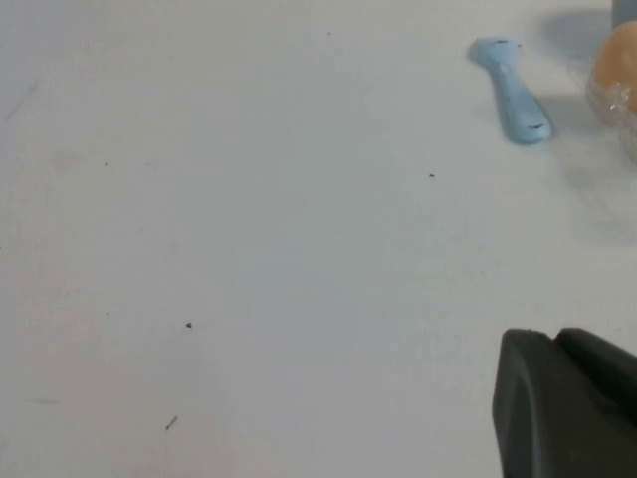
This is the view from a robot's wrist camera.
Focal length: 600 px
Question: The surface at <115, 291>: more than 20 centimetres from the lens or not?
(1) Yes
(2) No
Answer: 1

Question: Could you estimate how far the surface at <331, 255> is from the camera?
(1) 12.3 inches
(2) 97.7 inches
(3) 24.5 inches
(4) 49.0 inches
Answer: 1

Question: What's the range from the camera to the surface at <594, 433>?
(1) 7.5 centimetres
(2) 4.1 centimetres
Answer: 1

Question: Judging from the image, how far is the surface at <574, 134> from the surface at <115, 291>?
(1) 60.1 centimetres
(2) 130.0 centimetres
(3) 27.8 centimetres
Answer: 3

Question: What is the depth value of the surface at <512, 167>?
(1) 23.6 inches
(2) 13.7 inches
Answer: 2

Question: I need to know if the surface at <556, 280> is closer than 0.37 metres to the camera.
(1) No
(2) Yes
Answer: 2

